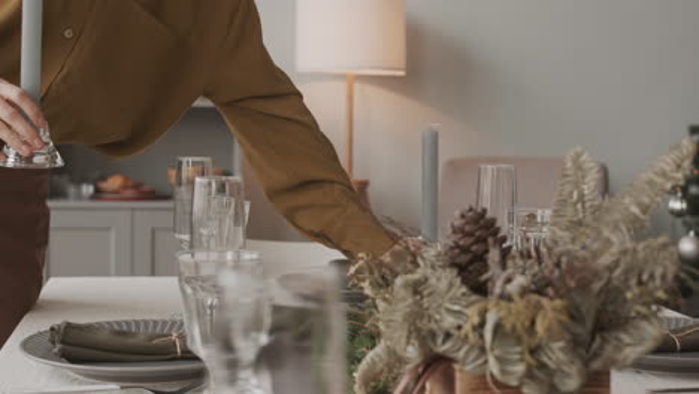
<question>Are the camera and the pine cone located at (472,246) less than 400 cm apart?</question>
<answer>Yes.</answer>
<question>Are the camera and the plate located at (120,369) less than 490 cm apart?</question>
<answer>Yes.</answer>
<question>Are the camera and the folded napkin located at (115,345) less than 120 cm apart?</question>
<answer>No.</answer>
<question>Are the camera and the drinking glass located at (187,193) less than 700 cm apart?</question>
<answer>Yes.</answer>
<question>Are the camera and the candle located at (430,184) less than 94 cm apart?</question>
<answer>No.</answer>
<question>Are the camera and the spot at pixel (481,249) less than 300 cm apart?</question>
<answer>Yes.</answer>
<question>How far is the spot at pixel (435,255) from where the picture was taken? Tell me briefly.</question>
<answer>179 cm.</answer>
<question>what is distance of the spot at pixel (616,267) to the camera
Tell me briefly.</question>
<answer>Somewhere near 173 cm.</answer>
